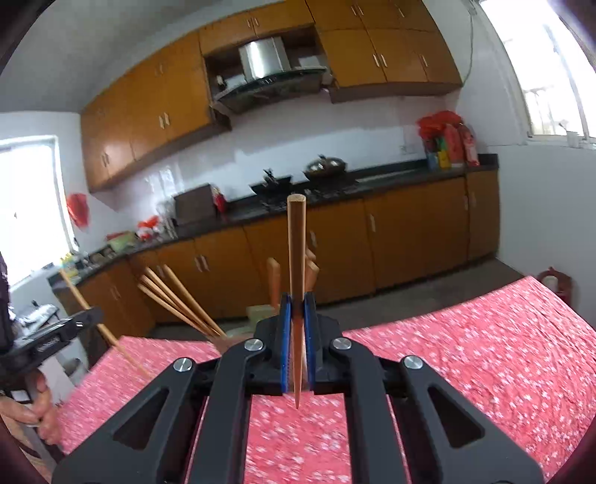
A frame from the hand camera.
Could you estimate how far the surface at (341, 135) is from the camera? Depth: 1.74 m.
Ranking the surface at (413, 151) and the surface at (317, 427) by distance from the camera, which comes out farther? It's the surface at (413, 151).
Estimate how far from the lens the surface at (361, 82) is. The depth is 1.28 m.
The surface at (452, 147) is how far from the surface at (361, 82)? roughly 0.84 m
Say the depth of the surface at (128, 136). The depth is 1.43 m.
